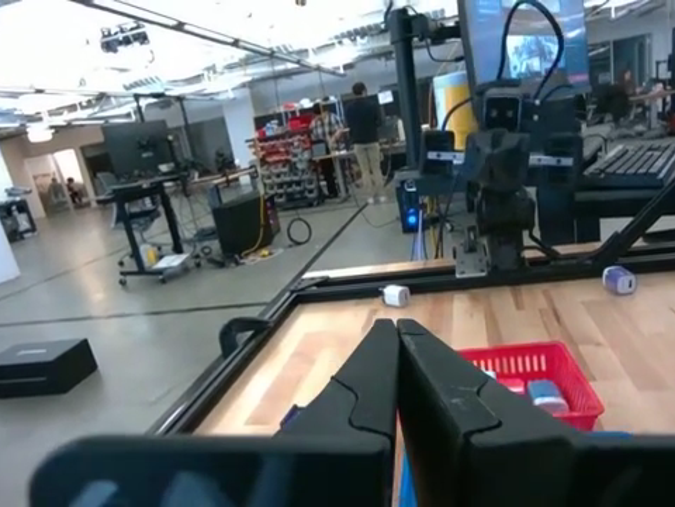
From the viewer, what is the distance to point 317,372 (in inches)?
22.44

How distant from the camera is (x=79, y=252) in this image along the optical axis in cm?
536.1

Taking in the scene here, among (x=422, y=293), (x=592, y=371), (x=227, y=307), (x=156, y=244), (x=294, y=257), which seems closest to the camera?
(x=592, y=371)

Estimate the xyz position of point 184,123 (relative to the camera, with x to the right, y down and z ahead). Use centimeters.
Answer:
(-166.3, -142.0, 503.7)

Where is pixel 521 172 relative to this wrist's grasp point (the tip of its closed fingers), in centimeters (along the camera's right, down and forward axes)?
(20.3, -11.5, 42.0)

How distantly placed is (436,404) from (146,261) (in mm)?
4547

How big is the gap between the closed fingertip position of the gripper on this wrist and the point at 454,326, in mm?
540

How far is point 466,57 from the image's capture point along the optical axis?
96.8 cm

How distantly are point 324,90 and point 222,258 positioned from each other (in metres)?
2.298

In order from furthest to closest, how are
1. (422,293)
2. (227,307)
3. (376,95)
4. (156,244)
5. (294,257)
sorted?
(376,95), (156,244), (294,257), (227,307), (422,293)

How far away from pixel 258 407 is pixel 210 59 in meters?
5.320

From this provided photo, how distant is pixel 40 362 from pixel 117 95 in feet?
11.882

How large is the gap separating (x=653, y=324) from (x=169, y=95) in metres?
5.454

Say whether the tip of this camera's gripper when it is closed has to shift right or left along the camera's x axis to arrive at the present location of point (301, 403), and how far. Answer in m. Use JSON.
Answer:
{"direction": "left", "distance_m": 0.054}

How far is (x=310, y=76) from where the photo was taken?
17.152ft

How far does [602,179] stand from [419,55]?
57.0cm

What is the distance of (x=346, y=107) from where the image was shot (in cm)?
498.9

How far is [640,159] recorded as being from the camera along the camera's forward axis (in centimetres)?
100.6

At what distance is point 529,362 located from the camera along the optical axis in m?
0.432

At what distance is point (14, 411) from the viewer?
2.412m

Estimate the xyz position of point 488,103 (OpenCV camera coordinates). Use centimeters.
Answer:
(18.7, -18.5, 55.7)

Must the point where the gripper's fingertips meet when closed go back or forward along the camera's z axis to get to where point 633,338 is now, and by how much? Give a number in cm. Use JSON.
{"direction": "forward", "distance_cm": 39.6}

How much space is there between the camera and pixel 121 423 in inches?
83.50

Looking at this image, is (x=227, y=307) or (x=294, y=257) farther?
(x=294, y=257)

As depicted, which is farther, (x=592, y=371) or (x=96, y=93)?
(x=96, y=93)

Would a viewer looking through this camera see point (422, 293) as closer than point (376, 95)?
Yes

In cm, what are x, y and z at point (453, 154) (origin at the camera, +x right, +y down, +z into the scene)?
(14.7, -12.6, 57.3)
